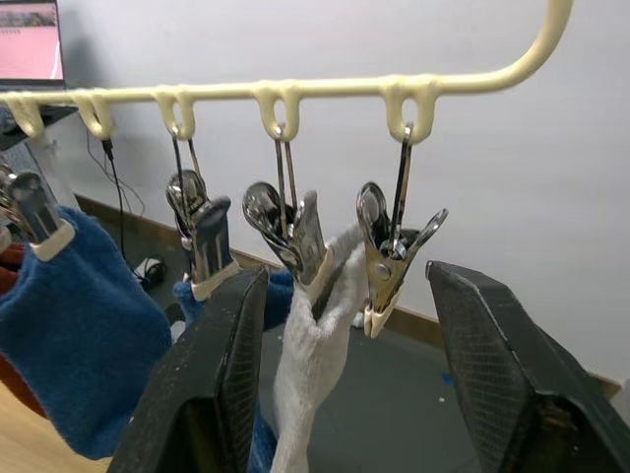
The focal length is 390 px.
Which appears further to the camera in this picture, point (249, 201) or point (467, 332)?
point (249, 201)

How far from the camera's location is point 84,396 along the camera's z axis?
21.9 cm

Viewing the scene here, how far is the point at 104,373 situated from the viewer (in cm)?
22.5

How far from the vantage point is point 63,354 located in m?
0.21

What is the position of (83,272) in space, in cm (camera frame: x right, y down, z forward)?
(-12.2, 2.0, 20.2)

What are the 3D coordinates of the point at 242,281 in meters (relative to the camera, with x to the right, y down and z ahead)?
(-0.016, 0.011, 0.088)

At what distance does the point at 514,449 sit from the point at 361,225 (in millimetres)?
84

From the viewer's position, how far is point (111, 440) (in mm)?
232

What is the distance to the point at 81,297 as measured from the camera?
0.666 feet

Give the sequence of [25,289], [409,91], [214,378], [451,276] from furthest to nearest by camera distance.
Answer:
[25,289] → [409,91] → [451,276] → [214,378]

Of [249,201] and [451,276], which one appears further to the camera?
[249,201]

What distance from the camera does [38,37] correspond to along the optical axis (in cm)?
100.4

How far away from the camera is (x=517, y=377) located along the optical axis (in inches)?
2.46

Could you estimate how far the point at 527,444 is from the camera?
62 millimetres

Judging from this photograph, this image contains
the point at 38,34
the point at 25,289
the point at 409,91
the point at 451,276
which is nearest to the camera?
the point at 451,276

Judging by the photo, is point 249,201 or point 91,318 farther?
point 91,318

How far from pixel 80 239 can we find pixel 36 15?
114.2cm

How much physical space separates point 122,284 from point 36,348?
51mm

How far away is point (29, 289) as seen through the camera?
18.5 cm

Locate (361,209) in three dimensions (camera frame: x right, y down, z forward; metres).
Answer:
(0.016, -0.008, 0.130)

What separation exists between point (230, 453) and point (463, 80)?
12.2cm

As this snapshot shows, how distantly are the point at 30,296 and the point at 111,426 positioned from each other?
102 mm

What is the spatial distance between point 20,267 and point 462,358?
212mm
